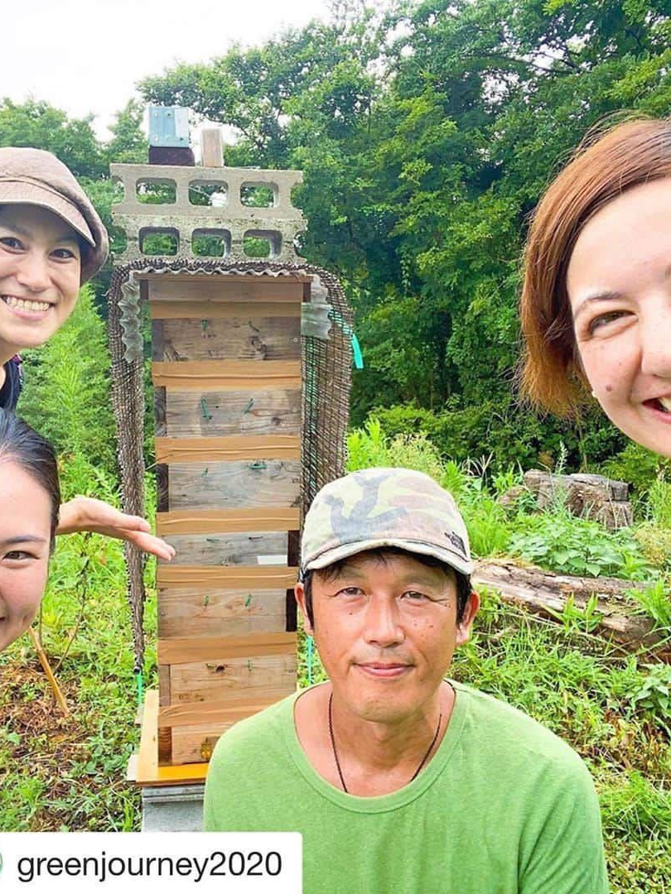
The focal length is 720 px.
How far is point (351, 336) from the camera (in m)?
2.395
